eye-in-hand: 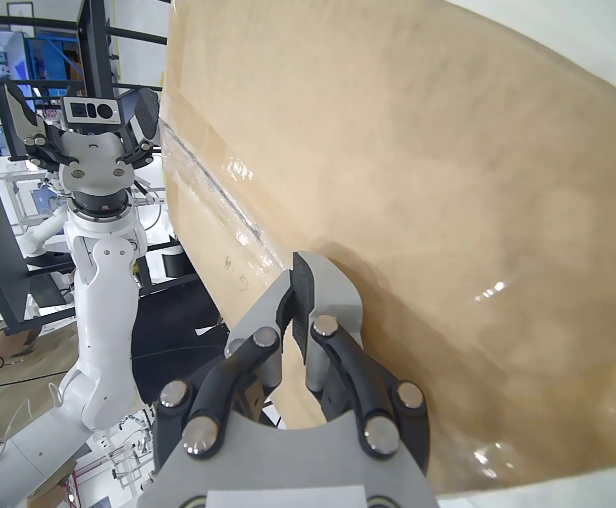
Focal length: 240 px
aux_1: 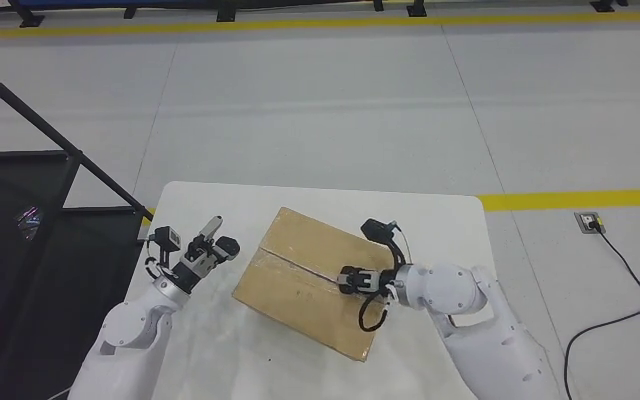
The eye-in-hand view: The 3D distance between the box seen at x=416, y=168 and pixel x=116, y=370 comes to 52.6 centimeters.
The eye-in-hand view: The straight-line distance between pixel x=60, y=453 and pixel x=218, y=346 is 47.9 centimeters.
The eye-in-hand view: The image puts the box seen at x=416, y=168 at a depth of 8.6 centimeters.
